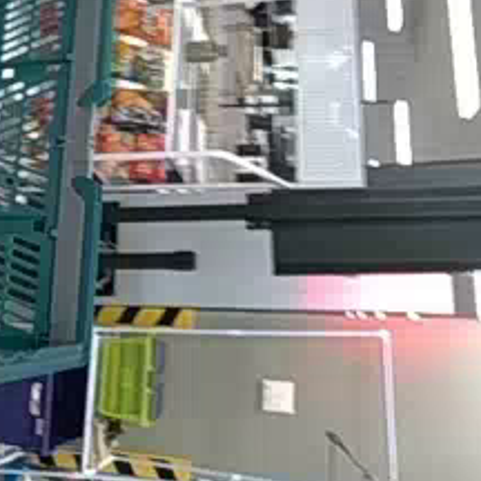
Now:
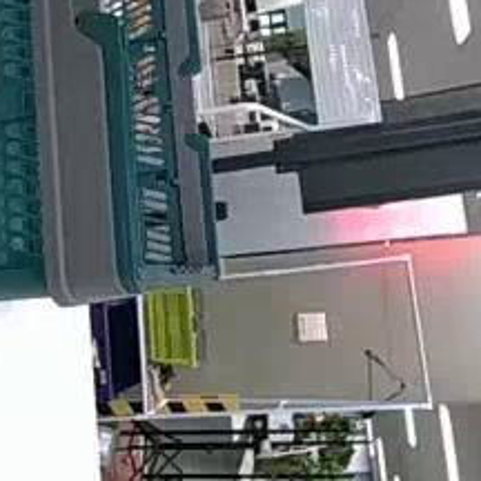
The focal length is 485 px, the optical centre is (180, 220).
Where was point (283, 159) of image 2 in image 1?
[255, 214]
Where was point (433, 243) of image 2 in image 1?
[413, 322]
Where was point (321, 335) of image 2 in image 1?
[287, 407]
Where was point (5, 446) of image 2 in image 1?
out of view
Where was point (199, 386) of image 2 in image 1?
[149, 445]
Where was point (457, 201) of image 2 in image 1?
[446, 279]
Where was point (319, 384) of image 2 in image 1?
[278, 461]
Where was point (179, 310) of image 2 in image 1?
[135, 362]
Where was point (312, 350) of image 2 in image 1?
[276, 422]
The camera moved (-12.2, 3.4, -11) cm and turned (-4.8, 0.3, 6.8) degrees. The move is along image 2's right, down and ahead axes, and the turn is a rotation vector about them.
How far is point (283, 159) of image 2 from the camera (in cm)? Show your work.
Same point in image 1: (255, 214)
Lens distortion: small
Corrected for the turn = (255, 214) rotated by (4.8, -0.3, -6.8) degrees = (249, 165)
Disparity in x = 249 - 283 = -34 px
Pixels from centre = 249 - 180 = 69 px
Depth = (focal length * move right - pixels from centre * move ahead) / disparity = (485 * (-12.2) - 69 * (-11)) / (-34) = (-5917 - (-759)) / (-34) = -5158 / (-34) = 151.7 cm
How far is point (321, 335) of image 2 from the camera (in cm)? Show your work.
Same point in image 1: (287, 407)
Lens distortion: small
Corrected for the turn = (287, 407) rotated by (4.8, -0.3, -6.8) degrees = (300, 348)
Disparity in x = 300 - 321 = -21 px
Pixels from centre = 300 - 180 = 120 px
Depth = (focal length * move right - pixels from centre * move ahead) / disparity = (485 * (-12.2) - 120 * (-11)) / (-21) = (-5917 - (-1320)) / (-21) = -4597 / (-21) = 218.9 cm
